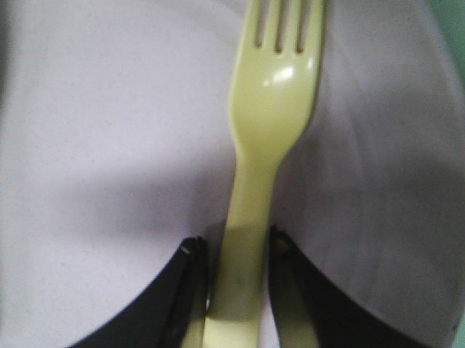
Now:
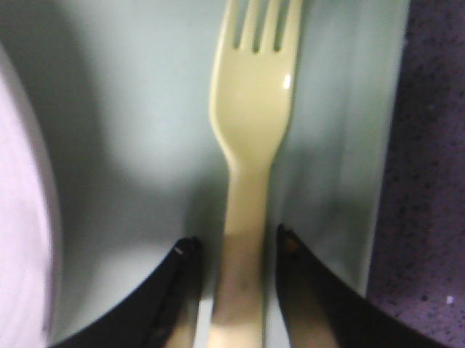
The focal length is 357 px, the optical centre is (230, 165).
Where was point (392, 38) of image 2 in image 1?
out of view
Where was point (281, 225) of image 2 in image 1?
moved
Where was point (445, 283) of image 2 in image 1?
out of view
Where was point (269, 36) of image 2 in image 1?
moved
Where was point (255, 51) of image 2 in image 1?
moved
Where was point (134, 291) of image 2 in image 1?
on the gripper
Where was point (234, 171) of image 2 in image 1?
moved
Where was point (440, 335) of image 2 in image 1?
out of view
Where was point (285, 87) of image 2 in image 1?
moved
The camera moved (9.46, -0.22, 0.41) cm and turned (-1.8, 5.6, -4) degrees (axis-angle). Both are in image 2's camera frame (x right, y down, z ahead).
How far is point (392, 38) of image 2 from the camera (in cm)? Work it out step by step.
Match in image 1: out of view, so can't triangulate
Estimated depth: about 9.8 cm
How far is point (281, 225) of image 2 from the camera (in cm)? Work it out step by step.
Match in image 1: it moved, so can't triangulate
Estimated depth: about 11.4 cm
